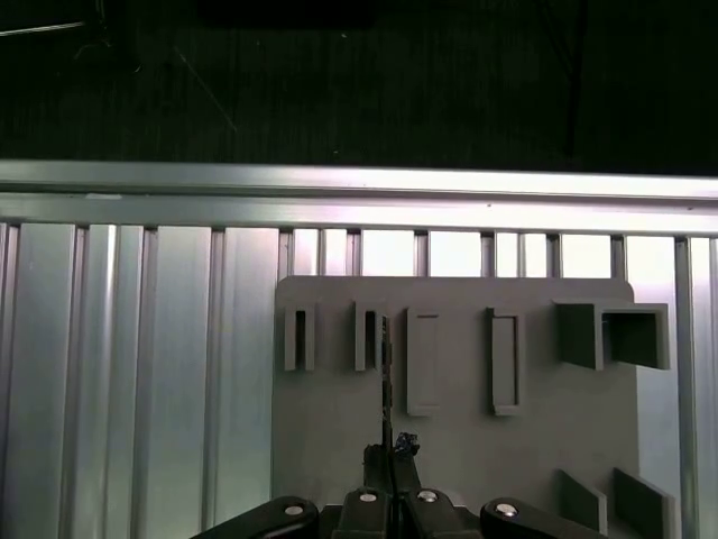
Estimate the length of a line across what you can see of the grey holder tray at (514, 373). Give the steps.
True span ≈ 20.8 cm
Edge pixels: (273, 403), (636, 409)
Apparent span = √((636 − 273)² + (409 − 403)²) = 363 px
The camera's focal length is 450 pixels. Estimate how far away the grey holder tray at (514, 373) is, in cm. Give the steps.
Depth = focal length × true span / apparent span = 450 × 20.8 / 363 = 25.8 cm
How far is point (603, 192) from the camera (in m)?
0.265
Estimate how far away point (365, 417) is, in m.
0.248
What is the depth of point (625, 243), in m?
0.265
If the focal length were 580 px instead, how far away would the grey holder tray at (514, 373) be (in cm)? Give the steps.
Depth = focal length × true span / apparent span = 580 × 20.8 / 363 = 33.2 cm
